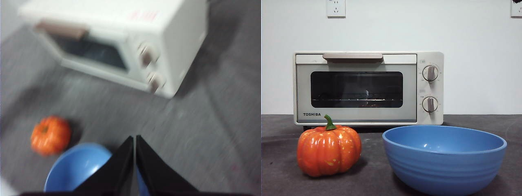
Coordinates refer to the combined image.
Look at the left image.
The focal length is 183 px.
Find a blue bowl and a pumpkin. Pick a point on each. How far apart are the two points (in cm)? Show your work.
Blue bowl: pixel (77, 166), depth ~ 36.9 cm
Pumpkin: pixel (50, 135), depth ~ 38.6 cm
Gap in the image plane ~ 8.5 cm
Depth gap = 38.6 - 36.9 = 1.7 cm
Straight-line distance = sqrt(gap in the image plane**2 + depth gap**2) = sqrt(8.5**2 + 1.7**2) = 8.7 cm
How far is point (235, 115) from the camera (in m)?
0.361
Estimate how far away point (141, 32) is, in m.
0.269
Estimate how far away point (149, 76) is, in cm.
36.2
